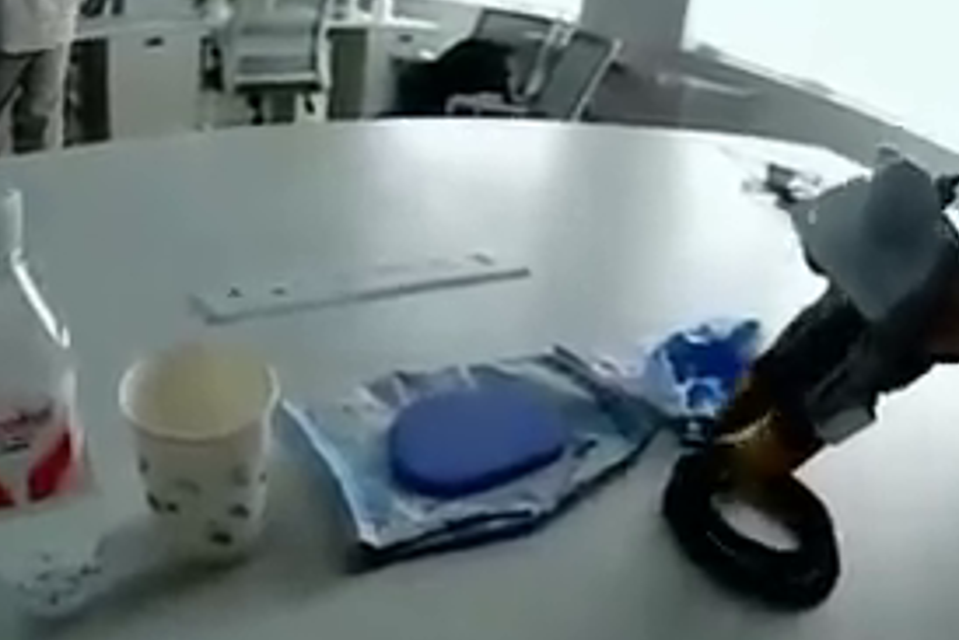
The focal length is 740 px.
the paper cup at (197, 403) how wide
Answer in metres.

0.054 metres

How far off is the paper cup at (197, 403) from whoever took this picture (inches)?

12.7 inches

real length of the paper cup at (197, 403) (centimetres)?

9.6 centimetres

